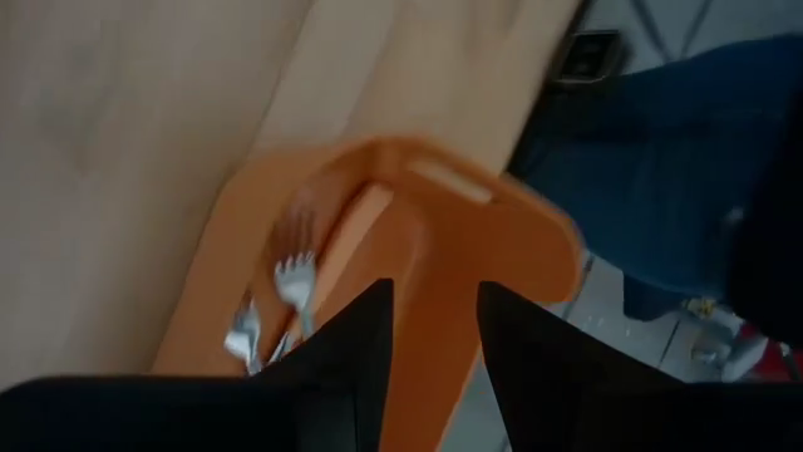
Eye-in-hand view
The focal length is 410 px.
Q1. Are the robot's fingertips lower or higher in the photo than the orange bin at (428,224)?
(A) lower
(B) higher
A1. A

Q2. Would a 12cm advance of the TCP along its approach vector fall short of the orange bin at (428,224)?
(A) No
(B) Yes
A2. B

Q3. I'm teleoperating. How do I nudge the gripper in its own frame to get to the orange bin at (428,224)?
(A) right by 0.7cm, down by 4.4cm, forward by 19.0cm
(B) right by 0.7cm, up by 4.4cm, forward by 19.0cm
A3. A

